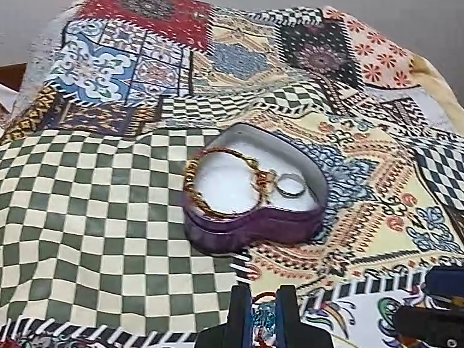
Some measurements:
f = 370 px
the patchwork bedspread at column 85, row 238 z distance from camera:
22.8 centimeters
required jaw opening for the purple heart-shaped tin:
10.0 centimeters
distance from camera to the purple heart-shaped tin:
24.4 centimeters
